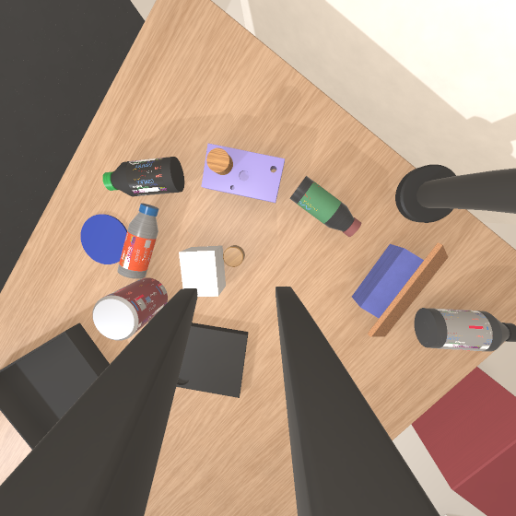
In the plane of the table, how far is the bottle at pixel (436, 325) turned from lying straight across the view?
~1 degree

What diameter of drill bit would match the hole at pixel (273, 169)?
~1.0 centimetres

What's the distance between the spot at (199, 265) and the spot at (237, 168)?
~16.8 centimetres

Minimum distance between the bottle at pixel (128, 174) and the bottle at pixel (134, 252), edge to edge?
~1.2 centimetres

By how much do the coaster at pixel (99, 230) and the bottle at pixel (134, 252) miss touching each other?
~1.2 centimetres

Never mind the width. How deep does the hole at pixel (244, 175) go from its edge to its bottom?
~0.5 centimetres

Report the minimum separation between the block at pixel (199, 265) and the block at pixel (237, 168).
~9.4 centimetres

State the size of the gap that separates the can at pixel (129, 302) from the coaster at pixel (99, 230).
~5.0 centimetres

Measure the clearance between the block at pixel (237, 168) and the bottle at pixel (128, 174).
~3.8 centimetres

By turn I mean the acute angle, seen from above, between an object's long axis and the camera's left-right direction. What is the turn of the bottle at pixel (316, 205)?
~36 degrees

